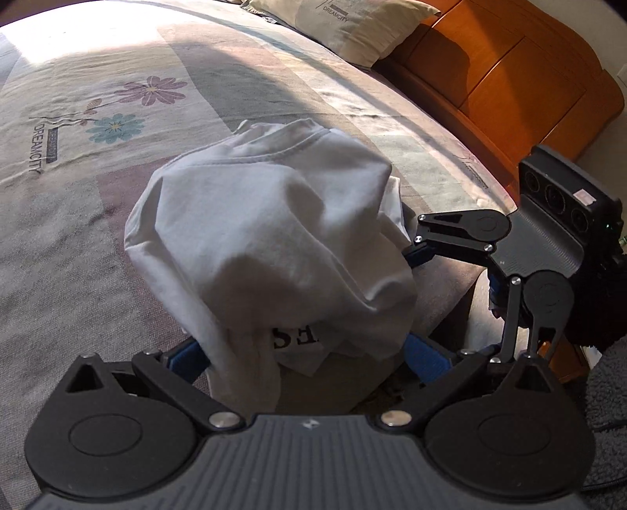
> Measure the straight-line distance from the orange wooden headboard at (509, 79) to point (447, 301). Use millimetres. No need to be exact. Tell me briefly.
They're about 795mm apart.
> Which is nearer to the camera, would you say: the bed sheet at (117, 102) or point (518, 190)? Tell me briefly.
The bed sheet at (117, 102) is in front.
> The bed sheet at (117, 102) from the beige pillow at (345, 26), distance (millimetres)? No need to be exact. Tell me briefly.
766mm or so.
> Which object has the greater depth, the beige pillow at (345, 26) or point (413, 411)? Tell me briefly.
The beige pillow at (345, 26), I'd say.
